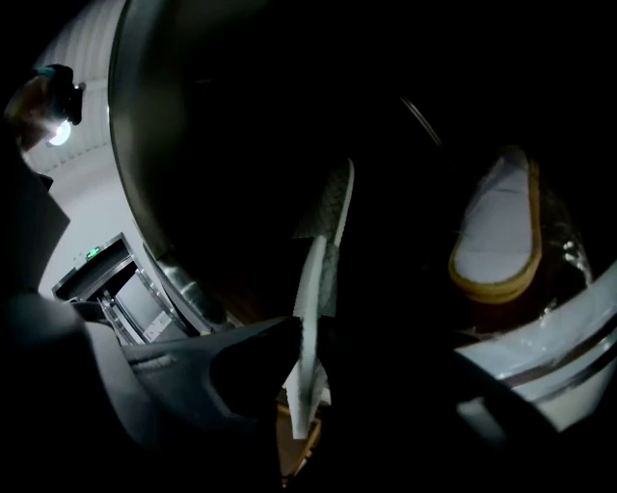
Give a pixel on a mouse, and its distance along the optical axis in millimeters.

not in this picture

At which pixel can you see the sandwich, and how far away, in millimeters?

not in view

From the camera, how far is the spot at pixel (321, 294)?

106 millimetres

